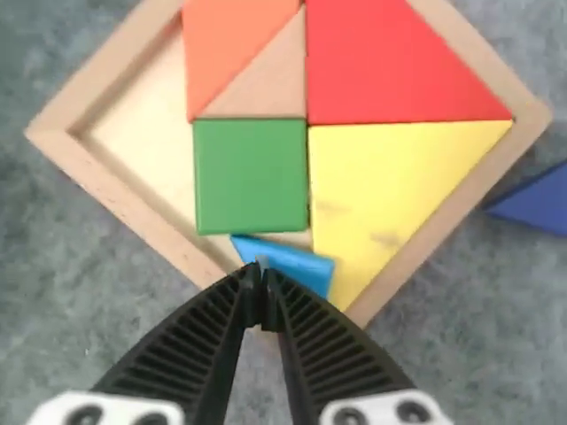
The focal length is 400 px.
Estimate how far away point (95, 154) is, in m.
0.128
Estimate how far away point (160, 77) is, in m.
0.130
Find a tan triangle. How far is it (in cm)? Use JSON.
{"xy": [268, 88], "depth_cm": 12.6}
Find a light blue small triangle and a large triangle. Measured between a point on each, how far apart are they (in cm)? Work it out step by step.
Light blue small triangle: at (310, 269), depth ≈ 12.6 cm
Large triangle: at (402, 168), depth ≈ 13.2 cm
Offset in the image plane ≈ 4.4 cm
Depth offset = 13.2 - 12.6 = 0.6 cm
Straight-line distance = sqrt(offset in the image plane^2 + depth offset^2) = sqrt(4.4^2 + 0.6^2) = 4.4 cm
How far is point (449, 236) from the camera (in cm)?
14.4
